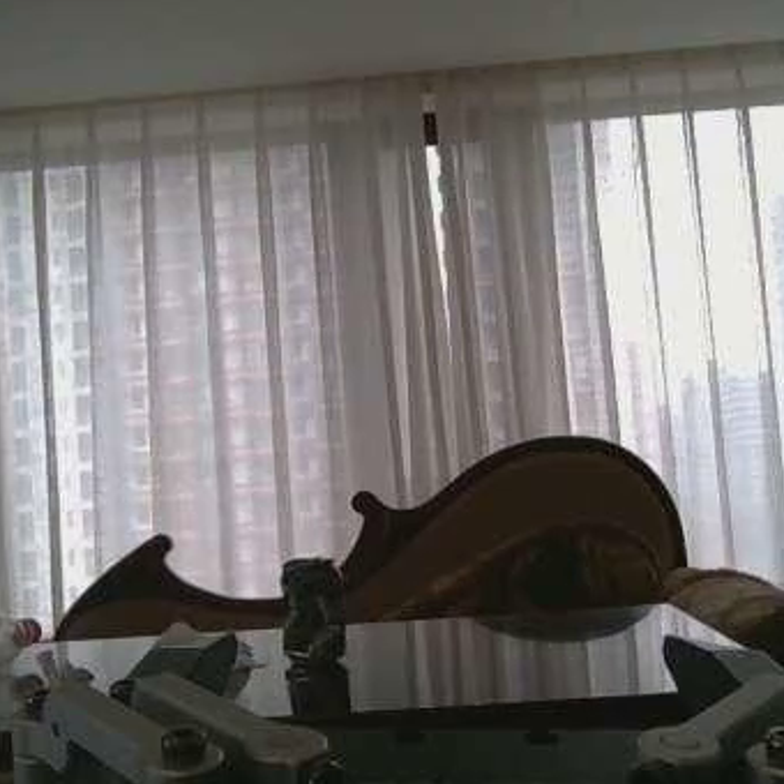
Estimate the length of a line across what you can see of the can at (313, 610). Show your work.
Actual size ~ 5.3 cm
Edges: (287, 612), (343, 609)
Size in pixels = sqrt((343 - 287)**2 + (612 - 609)**2) = 56 px
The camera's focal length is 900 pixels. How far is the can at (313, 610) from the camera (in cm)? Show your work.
Depth = focal length * actual size / size in pixels = 900 * 5.3 / 56 = 85.2 cm
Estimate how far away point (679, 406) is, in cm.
290.8
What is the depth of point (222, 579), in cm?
292.0
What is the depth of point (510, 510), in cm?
226.9
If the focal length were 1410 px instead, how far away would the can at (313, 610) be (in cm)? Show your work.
Depth = focal length * actual size / size in pixels = 1410 * 5.3 / 56 = 133.4 cm
